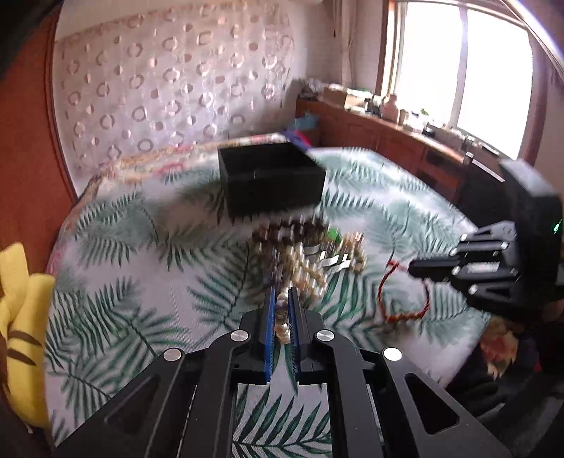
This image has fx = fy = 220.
- Tell me the distance from the viewpoint to point (112, 122). (in centimetres) Answer in JSON.
- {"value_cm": 129}
- Distance of point (320, 286) relative to point (365, 291) (centimetres)? Answer in JSON.
- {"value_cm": 5}
- Range to point (251, 154) (centimetres)? Answer in JSON.
- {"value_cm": 34}
